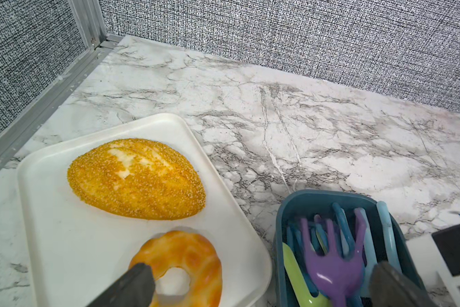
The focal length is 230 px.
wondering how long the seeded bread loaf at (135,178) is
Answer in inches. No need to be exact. 6 in
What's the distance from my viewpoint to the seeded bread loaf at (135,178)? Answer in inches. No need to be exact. 11 in
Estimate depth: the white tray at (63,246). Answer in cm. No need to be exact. 26 cm
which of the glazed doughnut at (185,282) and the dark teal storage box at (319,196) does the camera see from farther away the dark teal storage box
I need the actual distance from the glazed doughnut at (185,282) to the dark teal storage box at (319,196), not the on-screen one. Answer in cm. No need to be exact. 19 cm
